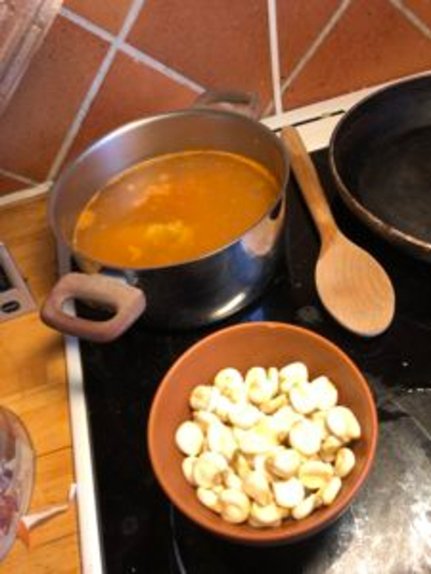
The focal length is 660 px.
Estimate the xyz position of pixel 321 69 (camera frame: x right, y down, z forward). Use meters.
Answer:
(0.12, -0.25, 0.74)

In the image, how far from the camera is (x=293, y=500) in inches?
16.9

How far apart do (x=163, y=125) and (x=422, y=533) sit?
0.43m

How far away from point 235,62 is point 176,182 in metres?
0.16

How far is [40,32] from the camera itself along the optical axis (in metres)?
0.56

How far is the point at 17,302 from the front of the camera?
0.65 metres

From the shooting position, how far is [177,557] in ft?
1.55

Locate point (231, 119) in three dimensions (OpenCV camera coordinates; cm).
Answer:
(2, -16, 62)

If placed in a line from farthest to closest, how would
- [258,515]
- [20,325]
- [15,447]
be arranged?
[20,325], [15,447], [258,515]

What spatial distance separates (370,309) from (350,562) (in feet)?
0.68

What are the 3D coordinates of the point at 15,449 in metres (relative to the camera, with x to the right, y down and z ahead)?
(-0.16, 0.13, 0.53)

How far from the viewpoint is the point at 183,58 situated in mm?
687

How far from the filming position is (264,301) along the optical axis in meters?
0.61

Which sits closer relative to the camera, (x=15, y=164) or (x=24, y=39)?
(x=24, y=39)

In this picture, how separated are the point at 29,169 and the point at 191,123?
0.67 feet

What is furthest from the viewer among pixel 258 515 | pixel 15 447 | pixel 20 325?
pixel 20 325

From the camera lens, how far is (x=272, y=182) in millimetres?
616

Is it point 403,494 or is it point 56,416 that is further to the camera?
point 56,416

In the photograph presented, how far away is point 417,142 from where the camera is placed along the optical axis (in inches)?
26.6

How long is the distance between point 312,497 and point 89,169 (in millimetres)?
368

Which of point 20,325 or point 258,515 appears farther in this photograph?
point 20,325

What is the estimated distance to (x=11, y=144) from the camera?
0.69 meters

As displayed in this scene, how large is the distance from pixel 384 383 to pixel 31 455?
295 millimetres
